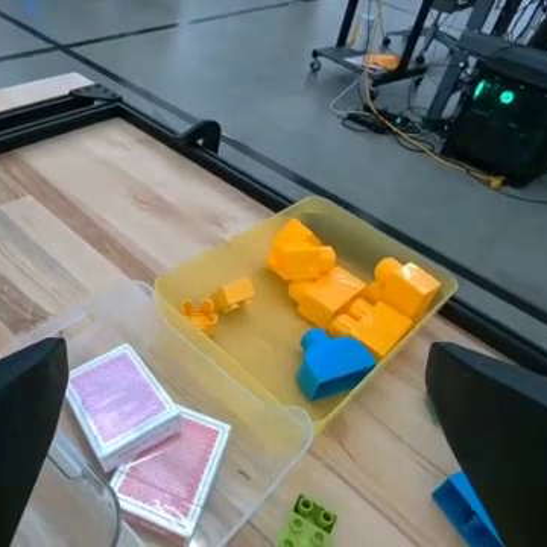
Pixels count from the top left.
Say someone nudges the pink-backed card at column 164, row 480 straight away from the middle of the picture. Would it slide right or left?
Left

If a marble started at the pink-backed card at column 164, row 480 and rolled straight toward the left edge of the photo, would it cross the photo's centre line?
No

